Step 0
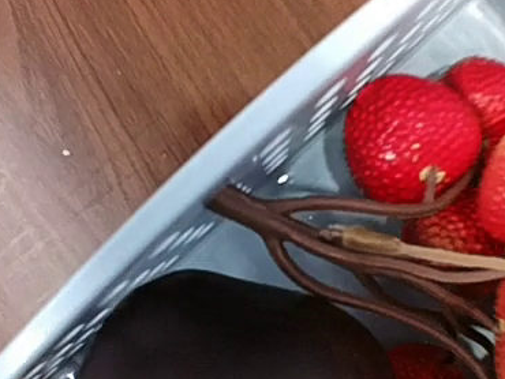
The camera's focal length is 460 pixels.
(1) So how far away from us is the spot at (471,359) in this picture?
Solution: 10.5 cm
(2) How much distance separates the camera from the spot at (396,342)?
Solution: 15.1 cm
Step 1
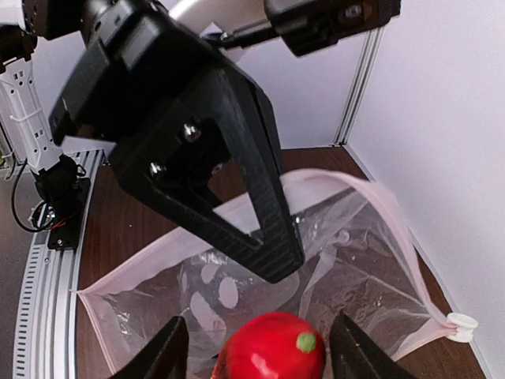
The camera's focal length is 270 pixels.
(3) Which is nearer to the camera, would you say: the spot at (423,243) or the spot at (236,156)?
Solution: the spot at (236,156)
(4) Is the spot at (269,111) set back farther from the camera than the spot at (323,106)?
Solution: no
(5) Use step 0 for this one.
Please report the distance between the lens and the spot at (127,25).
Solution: 16.1 cm
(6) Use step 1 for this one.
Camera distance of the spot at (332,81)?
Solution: 68.8 cm
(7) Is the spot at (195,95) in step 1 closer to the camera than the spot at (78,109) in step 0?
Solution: yes
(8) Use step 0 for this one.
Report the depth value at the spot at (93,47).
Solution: 16.1 cm
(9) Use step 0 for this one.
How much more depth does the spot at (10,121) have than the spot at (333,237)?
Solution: 6.3 cm
